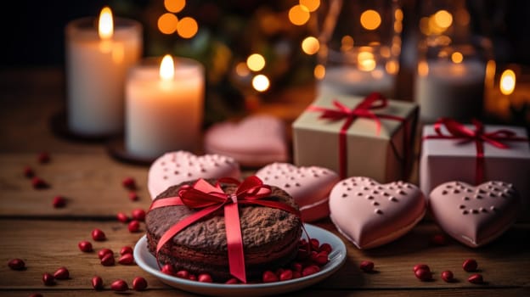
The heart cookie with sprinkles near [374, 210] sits 89.8 cm from the camera.
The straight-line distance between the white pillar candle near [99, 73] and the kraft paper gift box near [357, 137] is 29.3 cm.
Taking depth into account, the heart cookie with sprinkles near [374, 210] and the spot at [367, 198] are 1.4 cm apart.
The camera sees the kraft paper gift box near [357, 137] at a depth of 97.4 cm.
